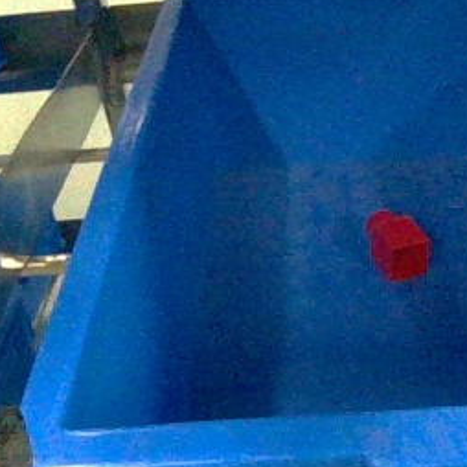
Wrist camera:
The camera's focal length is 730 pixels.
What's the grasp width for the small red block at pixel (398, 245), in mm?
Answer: 48 millimeters
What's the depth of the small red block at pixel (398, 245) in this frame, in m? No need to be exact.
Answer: 0.55 meters
